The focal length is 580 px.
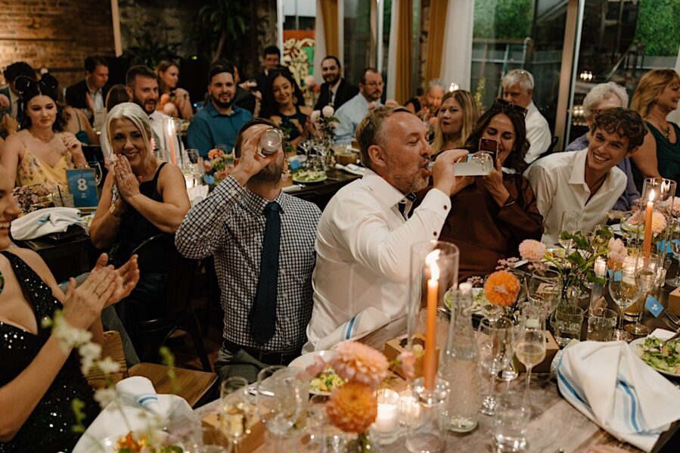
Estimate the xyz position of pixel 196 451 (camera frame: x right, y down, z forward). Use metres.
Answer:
(-0.29, 0.45, 1.15)

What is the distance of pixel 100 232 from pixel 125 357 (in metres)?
0.82

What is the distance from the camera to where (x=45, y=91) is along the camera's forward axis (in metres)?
3.70

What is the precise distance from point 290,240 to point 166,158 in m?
2.17

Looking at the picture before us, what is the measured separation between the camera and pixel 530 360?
1.39 m

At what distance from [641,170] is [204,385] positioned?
121 inches

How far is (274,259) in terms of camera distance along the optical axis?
211 centimetres

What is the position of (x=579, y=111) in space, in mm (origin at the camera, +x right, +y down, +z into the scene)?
(2555, -1230, 6293)

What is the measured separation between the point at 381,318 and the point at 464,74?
572 cm

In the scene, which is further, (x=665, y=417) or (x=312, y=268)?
(x=312, y=268)

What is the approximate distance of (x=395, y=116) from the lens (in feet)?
6.67

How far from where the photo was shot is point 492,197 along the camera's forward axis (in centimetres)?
262

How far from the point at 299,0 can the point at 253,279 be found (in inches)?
306

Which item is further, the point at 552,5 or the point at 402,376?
the point at 552,5

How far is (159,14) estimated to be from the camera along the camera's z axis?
9027 millimetres

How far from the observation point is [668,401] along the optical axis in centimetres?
139

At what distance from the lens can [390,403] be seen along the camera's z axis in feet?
4.12

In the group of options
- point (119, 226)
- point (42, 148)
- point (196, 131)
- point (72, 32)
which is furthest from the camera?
point (72, 32)

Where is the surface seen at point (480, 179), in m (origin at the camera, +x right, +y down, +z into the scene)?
(0.63, -0.21, 2.65)

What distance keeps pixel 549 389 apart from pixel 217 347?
2401 millimetres

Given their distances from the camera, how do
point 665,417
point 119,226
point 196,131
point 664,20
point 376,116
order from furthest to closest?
point 664,20
point 196,131
point 119,226
point 376,116
point 665,417

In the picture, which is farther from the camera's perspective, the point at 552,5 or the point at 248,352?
the point at 552,5

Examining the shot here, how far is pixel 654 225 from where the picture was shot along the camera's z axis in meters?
2.24
